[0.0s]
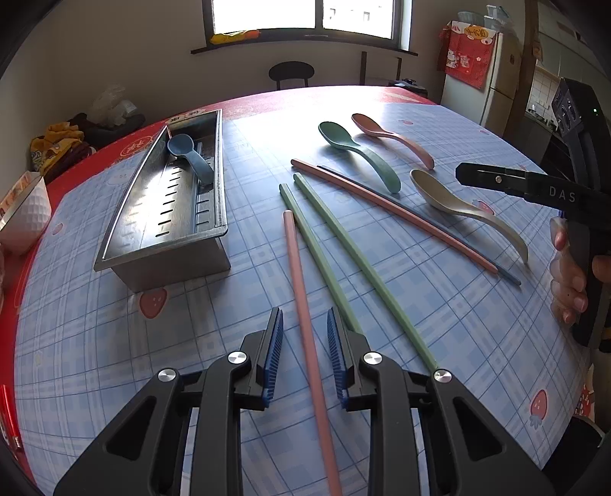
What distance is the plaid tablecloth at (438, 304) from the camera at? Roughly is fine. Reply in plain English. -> It's about 133 millimetres away.
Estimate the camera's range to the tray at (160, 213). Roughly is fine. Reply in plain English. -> Somewhere near 196 millimetres.
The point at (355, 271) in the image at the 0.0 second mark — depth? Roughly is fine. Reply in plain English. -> Estimated at 152 millimetres.
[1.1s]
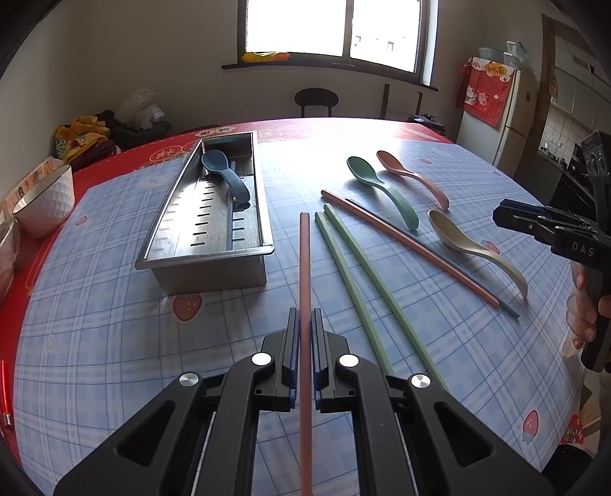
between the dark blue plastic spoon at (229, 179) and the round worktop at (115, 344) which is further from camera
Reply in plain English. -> That's the dark blue plastic spoon.
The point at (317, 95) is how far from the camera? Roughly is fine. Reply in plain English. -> About 1079 millimetres.
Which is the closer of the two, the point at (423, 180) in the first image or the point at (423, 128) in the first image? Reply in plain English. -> The point at (423, 180) in the first image, by the look of it.
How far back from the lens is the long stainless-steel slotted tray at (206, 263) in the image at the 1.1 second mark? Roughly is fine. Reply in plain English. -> Around 143 millimetres.
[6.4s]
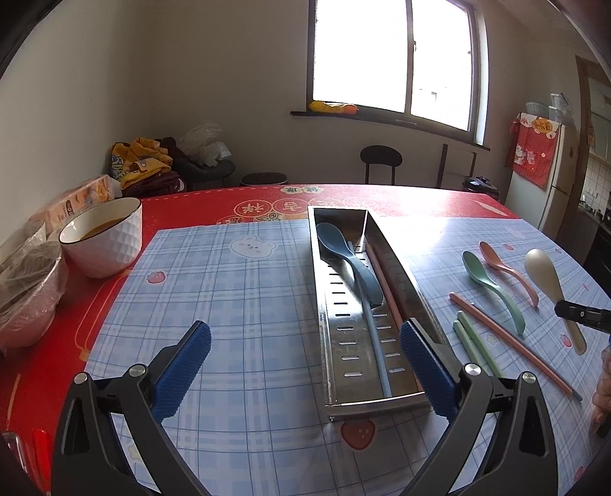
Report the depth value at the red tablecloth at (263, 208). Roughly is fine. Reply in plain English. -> Looks like 434 millimetres.
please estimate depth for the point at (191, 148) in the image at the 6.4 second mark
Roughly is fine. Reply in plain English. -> Around 866 millimetres.
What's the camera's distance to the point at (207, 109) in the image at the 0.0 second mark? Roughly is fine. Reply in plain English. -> I'd estimate 440 millimetres.
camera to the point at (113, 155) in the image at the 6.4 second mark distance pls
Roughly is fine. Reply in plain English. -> Approximately 608 millimetres.
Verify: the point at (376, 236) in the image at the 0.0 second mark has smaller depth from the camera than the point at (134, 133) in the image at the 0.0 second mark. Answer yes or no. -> yes
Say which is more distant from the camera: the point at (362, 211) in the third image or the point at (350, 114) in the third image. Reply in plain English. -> The point at (350, 114) in the third image, it's more distant.
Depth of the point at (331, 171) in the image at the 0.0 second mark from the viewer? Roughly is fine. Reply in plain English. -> 220 millimetres from the camera.
